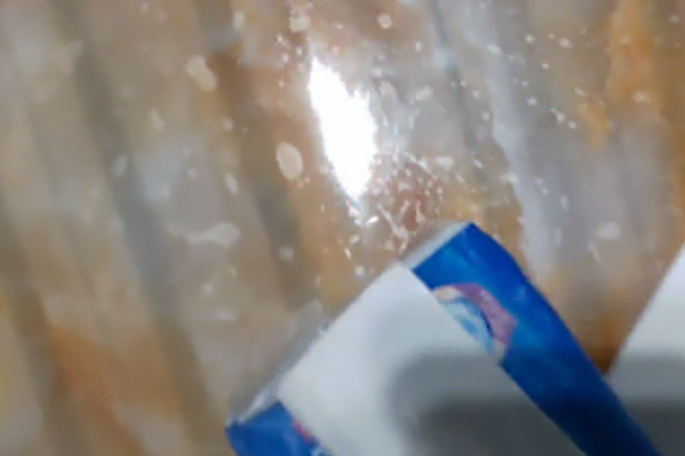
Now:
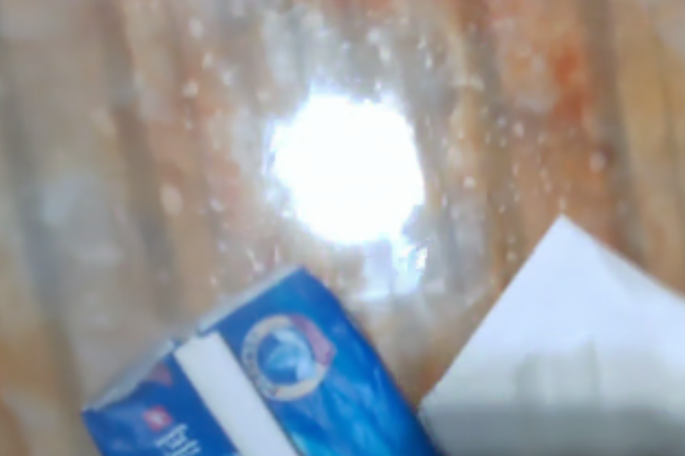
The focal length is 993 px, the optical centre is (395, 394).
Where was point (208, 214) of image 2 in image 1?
[332, 173]
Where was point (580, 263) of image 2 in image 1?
out of view
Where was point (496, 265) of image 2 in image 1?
[681, 195]
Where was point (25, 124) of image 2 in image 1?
[111, 90]
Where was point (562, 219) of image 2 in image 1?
out of view
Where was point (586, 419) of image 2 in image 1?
out of view
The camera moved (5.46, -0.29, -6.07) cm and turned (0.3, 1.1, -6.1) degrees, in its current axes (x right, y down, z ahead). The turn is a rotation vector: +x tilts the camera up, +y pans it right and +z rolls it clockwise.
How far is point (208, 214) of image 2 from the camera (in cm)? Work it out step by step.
In image 1: (332, 173)
Lens distortion: small
With the camera's turn undone = (332, 173) rotated by (-0.3, -1.1, 6.1) degrees = (337, 172)
Parallax in x = 337 − 208 = 129 px
Pixels from centre = 337 − 395 = -58 px
Depth = (focal length × move right − pixels from centre × move ahead) / parallax = (993 × 5.46 − (-58) × (-6.07)) / 129 = (5421.78 − 352.06) / 129 = 5069.72 / 129 = 39.3 cm
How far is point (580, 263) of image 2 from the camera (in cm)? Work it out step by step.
In image 1: out of view, so can't triangulate
Depth ≈ 39.0 cm
